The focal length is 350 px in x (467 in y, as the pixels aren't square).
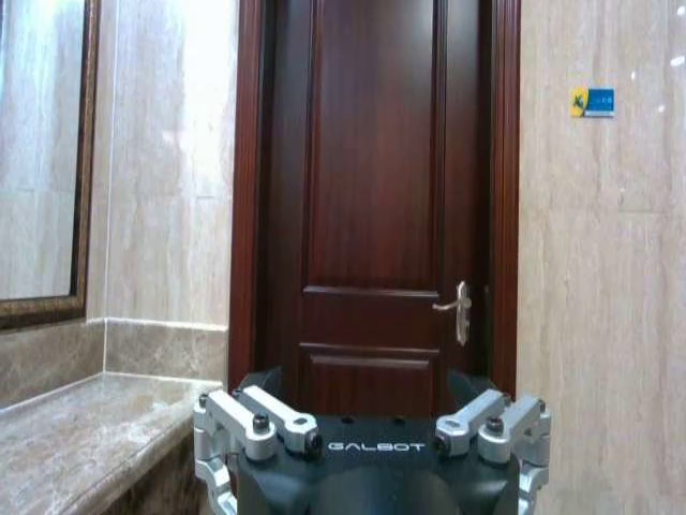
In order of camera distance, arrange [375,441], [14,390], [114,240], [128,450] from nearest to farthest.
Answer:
[375,441], [128,450], [14,390], [114,240]

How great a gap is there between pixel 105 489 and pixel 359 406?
27.84 inches

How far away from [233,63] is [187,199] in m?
0.35

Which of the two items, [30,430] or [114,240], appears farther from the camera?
[114,240]

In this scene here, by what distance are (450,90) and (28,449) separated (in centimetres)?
121.2

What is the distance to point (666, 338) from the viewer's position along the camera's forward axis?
98.6 cm

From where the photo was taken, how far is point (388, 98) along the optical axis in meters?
1.11

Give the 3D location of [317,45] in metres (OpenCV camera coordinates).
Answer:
(-0.107, -0.528, 1.113)

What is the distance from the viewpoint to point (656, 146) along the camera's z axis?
1.00 m

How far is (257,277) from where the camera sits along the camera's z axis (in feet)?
3.38

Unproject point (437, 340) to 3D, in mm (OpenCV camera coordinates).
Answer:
(276, 183, 1100)

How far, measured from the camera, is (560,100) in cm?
100.1

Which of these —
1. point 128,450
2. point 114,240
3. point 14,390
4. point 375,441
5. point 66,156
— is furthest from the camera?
point 114,240

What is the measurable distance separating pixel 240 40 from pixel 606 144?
3.603 feet

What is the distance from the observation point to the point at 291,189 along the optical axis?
112.3 centimetres

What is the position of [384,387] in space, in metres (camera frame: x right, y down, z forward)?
(0.107, 0.296, 1.104)

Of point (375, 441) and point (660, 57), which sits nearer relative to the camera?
point (375, 441)

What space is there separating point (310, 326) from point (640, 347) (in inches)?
37.94

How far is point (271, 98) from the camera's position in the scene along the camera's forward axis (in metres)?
1.10

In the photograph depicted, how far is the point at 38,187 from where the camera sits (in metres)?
0.86

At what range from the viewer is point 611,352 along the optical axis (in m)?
0.99

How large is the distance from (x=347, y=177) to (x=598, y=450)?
0.94m

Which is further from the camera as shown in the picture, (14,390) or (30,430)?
(14,390)
